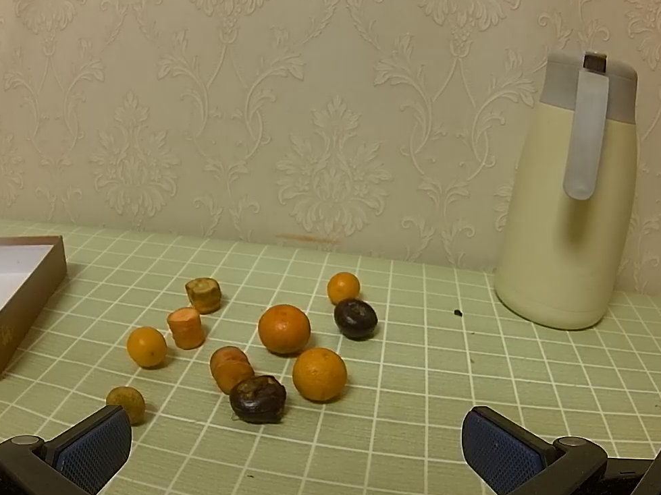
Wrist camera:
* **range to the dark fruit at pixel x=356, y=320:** 44.7 cm.
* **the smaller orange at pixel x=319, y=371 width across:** 4.0 cm.
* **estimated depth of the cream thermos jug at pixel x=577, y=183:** 37.1 cm.
